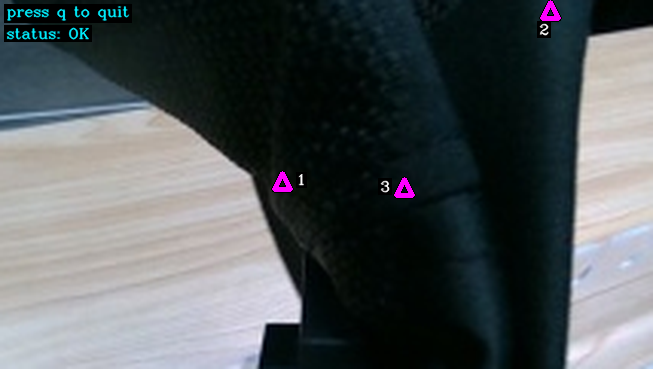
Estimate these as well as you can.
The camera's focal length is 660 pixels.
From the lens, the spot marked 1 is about 74 mm away.
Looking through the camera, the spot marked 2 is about 69 mm away.
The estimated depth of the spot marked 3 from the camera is 67 mm.
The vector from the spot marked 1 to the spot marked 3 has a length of 14 mm.
